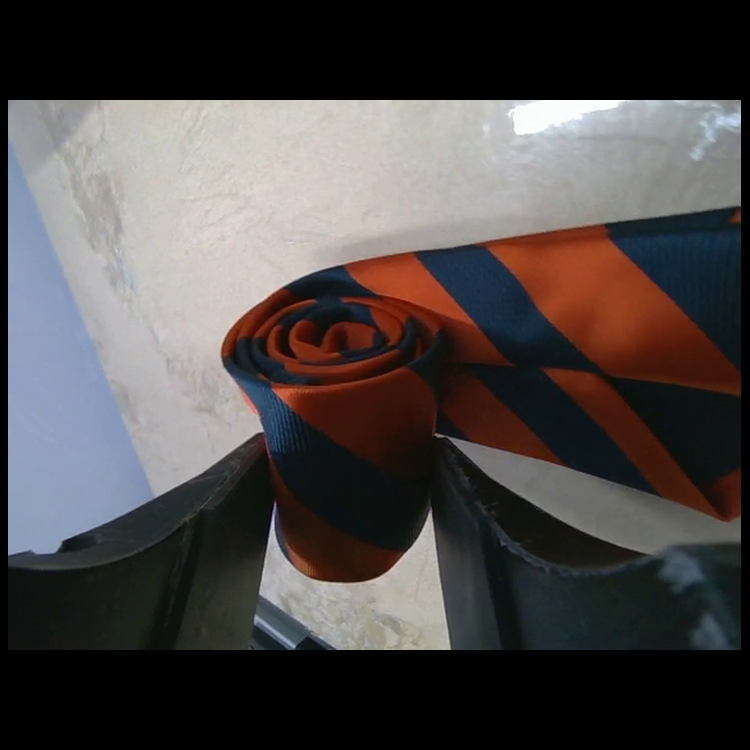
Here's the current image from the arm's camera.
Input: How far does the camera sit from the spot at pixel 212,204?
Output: ~22.8 cm.
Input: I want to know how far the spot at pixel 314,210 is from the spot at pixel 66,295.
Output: ~38.4 cm.
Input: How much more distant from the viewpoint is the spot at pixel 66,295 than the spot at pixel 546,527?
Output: ~37.8 cm.
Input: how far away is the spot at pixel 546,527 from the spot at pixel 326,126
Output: ~14.0 cm.
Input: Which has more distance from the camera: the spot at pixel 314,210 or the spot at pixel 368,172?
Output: The spot at pixel 314,210.
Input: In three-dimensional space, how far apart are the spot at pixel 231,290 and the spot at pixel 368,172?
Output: ~11.4 cm.
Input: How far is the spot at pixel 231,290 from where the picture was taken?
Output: ~24.5 cm.
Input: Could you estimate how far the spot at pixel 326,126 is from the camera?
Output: ~16.2 cm.
